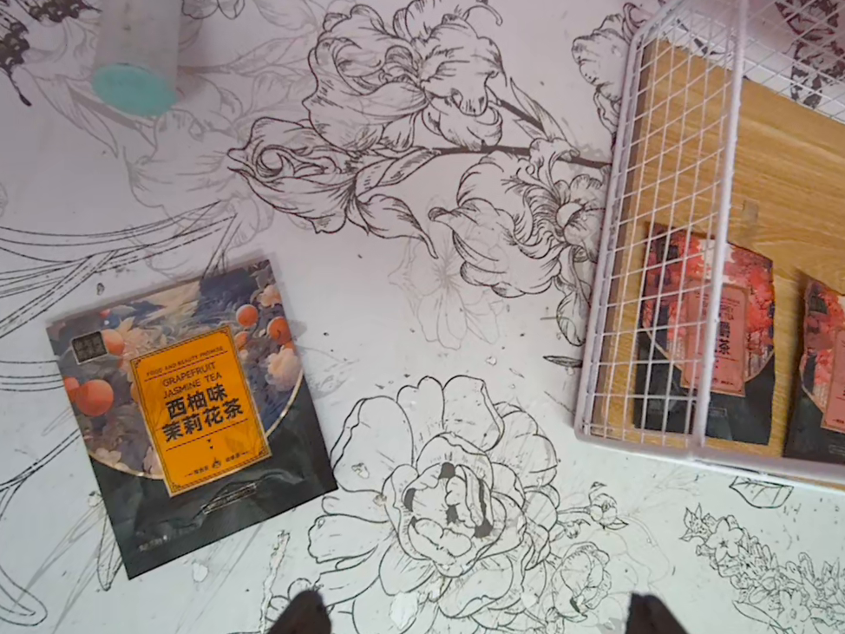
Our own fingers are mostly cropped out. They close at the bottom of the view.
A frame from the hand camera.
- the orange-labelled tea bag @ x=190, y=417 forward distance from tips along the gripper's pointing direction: 113 mm
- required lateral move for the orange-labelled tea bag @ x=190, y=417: left
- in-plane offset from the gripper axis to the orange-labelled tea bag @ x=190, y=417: 109 mm left, then 48 mm down
